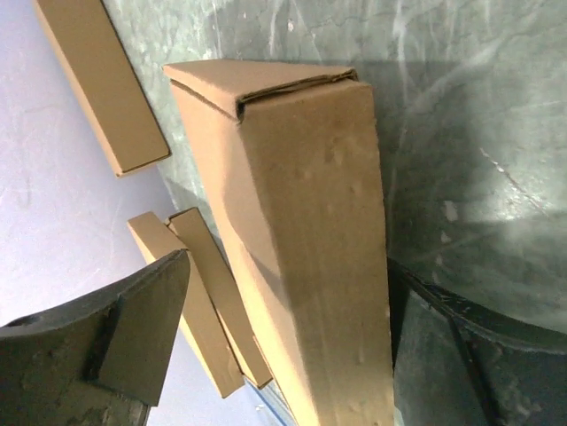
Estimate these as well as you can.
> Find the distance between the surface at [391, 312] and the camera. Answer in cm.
The depth is 11.4 cm.
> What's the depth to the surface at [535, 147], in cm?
That's 8.0 cm.
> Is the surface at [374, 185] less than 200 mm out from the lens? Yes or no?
yes
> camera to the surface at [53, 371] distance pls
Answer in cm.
The surface at [53, 371] sits about 6.4 cm away.
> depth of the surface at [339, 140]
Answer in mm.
About 74 mm from the camera.
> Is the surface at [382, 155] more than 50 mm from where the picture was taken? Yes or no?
yes
